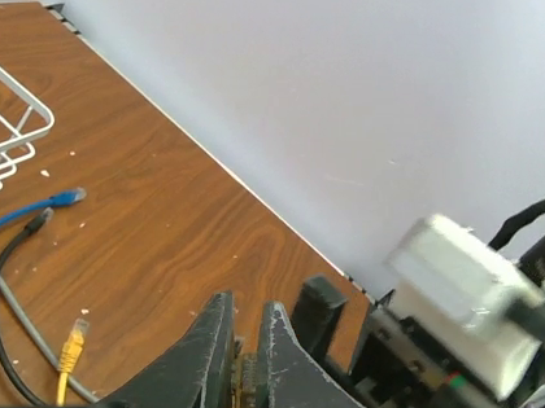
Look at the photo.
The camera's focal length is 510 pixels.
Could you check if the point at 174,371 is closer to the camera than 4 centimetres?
no
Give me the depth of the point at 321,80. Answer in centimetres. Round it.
Around 76 centimetres.
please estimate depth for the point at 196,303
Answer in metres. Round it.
Looks like 0.57 metres.
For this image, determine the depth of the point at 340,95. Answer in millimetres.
Looks like 761 millimetres.
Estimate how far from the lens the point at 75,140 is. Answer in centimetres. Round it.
Maybe 63 centimetres.
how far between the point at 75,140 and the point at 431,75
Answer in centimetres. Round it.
Somewhere around 48 centimetres.
